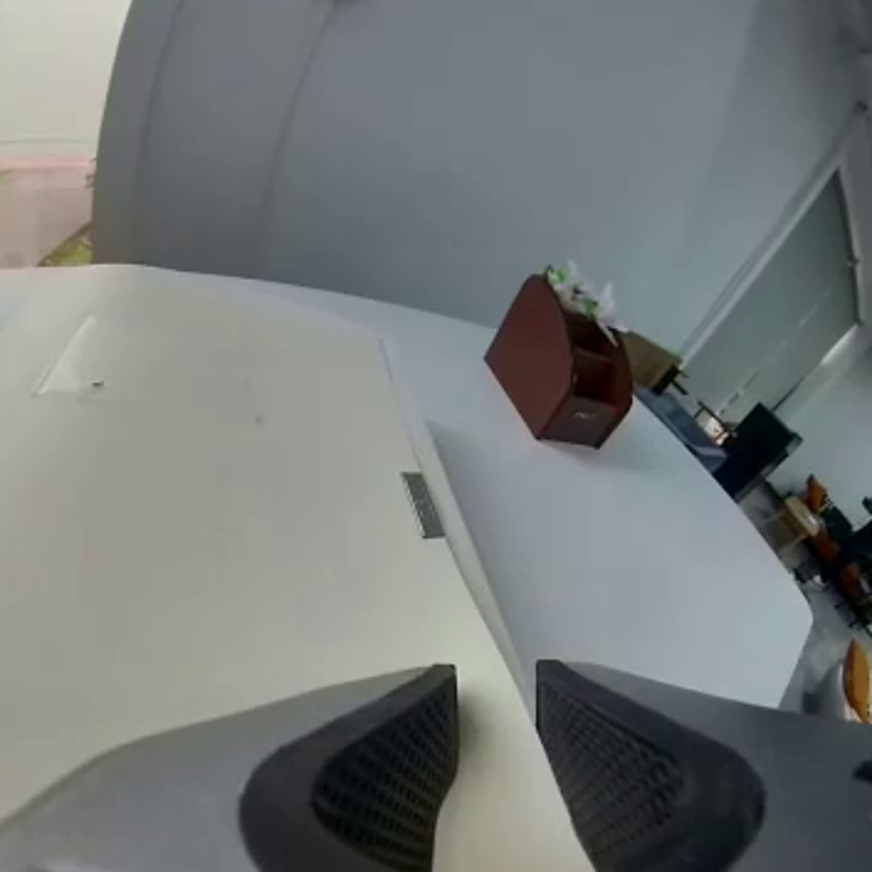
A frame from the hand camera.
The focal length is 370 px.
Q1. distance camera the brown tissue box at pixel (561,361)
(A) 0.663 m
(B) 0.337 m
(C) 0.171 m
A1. (B)

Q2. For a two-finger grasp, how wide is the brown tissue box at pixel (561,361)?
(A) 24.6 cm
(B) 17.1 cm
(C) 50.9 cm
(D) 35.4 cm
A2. (B)

